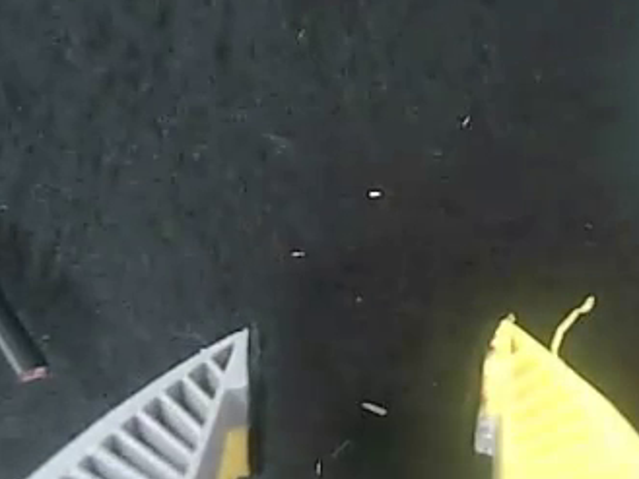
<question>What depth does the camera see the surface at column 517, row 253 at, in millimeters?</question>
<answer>Roughly 143 millimeters.</answer>
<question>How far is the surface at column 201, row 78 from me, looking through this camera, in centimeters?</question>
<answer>Roughly 14.8 centimeters.</answer>
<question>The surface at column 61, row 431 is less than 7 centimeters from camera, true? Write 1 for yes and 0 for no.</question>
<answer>0</answer>
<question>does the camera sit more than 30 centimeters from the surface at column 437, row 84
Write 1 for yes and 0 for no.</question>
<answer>0</answer>
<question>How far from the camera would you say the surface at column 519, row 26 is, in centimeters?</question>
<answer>Roughly 14.7 centimeters.</answer>
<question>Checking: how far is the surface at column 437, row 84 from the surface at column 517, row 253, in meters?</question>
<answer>Roughly 0.031 meters.</answer>
